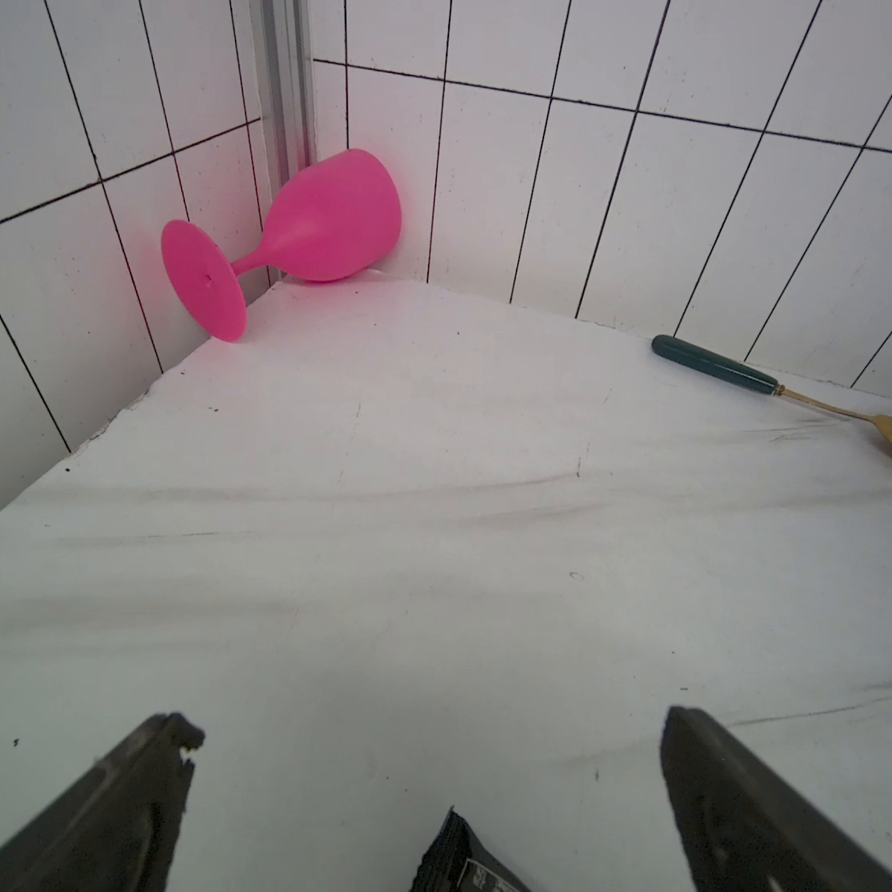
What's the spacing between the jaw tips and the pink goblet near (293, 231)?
It measures 35.9cm.
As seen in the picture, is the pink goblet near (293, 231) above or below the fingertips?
The pink goblet near (293, 231) appears above the fingertips in the picture.
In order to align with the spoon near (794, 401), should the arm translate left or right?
Right, I think.
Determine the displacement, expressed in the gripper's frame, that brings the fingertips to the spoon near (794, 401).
It's 28.6cm right, 5.0cm down and 27.9cm forward.
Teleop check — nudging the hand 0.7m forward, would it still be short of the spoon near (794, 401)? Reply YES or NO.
NO
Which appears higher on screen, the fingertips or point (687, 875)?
In the shot, the fingertips appear higher than point (687, 875).
